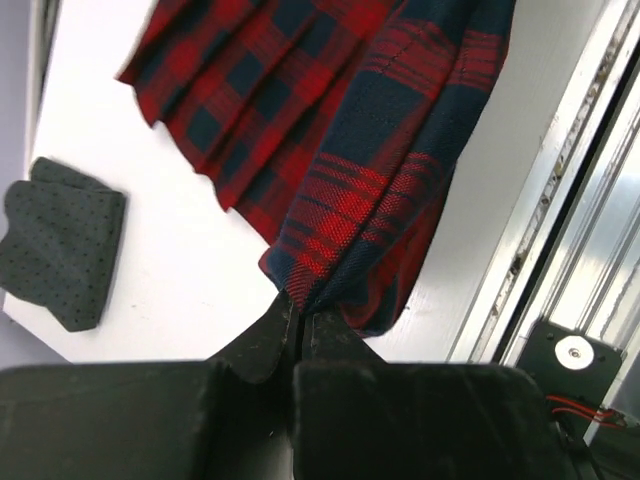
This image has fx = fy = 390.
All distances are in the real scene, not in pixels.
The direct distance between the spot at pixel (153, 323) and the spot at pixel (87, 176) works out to 237 mm.
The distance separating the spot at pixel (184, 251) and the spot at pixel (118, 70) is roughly 276 mm.
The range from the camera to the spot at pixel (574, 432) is 336 mm.
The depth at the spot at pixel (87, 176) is 566 mm.
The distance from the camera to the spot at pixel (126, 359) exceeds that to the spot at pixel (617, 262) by 239 mm.
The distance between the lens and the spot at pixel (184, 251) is 511 mm.
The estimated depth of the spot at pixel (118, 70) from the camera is 543 mm.
